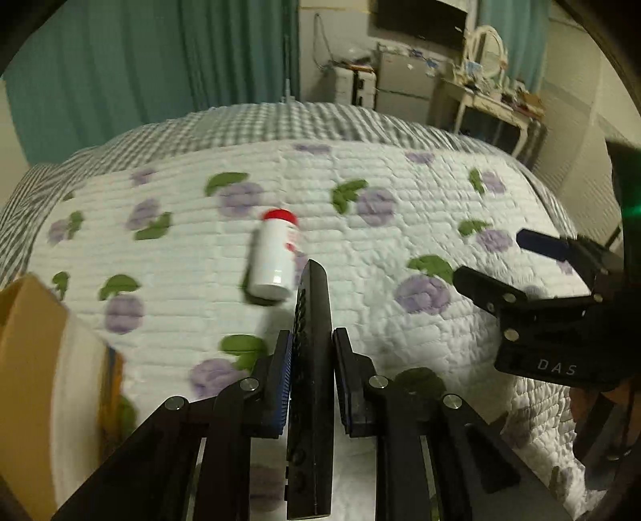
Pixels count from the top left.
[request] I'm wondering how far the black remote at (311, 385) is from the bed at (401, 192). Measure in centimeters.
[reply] The bed at (401, 192) and the black remote at (311, 385) sit about 23.3 cm from each other.
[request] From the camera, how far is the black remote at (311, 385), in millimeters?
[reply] The camera is separated from the black remote at (311, 385) by 90 mm.
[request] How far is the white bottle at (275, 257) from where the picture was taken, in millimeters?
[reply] The distance from the camera to the white bottle at (275, 257) is 192 mm.
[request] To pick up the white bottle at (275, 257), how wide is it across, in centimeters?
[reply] The physical width of the white bottle at (275, 257) comes out to 4.0 cm.
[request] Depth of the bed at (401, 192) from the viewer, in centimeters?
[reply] The distance from the camera to the bed at (401, 192) is 25.2 cm.
